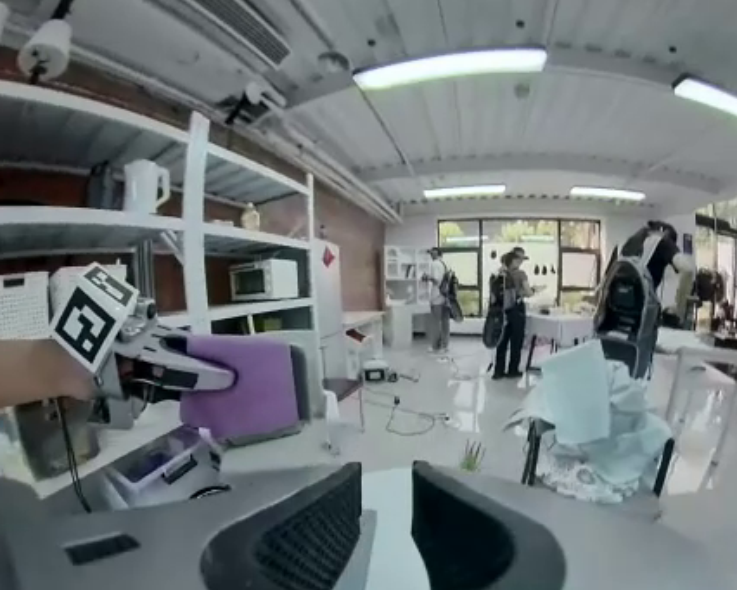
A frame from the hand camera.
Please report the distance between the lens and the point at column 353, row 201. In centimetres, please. Somewhere near 426.1 cm.
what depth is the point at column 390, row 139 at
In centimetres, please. Approximately 305.0 cm.
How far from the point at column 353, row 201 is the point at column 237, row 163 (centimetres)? Straight line: 300.6 cm.
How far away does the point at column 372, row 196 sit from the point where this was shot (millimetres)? About 3957 mm.
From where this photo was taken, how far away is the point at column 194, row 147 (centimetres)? 109.5 cm.
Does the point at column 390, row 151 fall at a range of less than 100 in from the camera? No.
